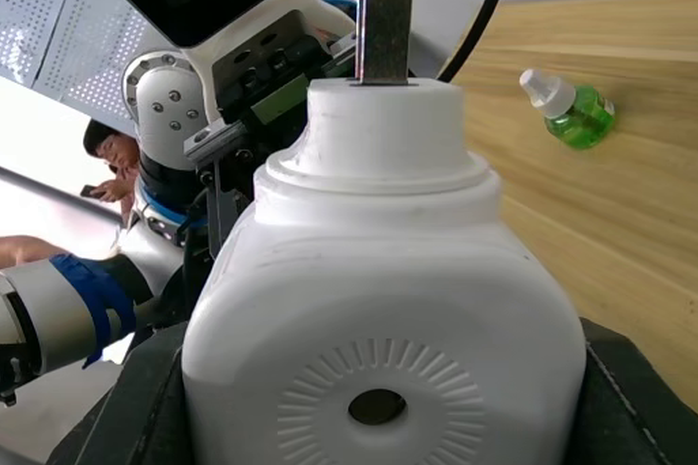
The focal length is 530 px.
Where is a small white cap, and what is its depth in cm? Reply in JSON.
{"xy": [553, 95], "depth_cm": 40.0}
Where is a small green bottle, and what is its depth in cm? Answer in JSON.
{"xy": [580, 116], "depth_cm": 40.9}
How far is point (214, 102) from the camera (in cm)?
17.0
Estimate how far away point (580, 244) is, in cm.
39.9
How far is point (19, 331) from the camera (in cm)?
27.3
